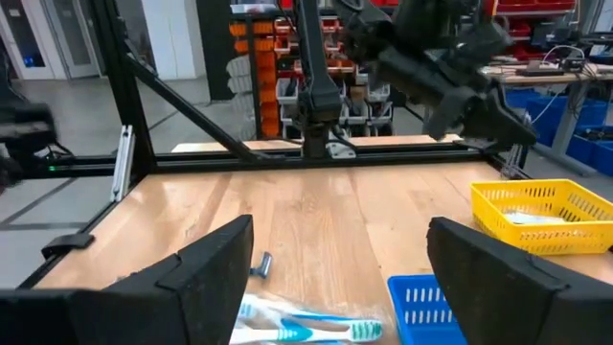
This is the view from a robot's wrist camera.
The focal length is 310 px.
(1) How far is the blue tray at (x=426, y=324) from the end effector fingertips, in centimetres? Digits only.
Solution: 24.9
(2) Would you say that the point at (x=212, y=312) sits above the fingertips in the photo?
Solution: no
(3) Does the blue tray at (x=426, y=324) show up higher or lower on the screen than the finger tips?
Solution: lower
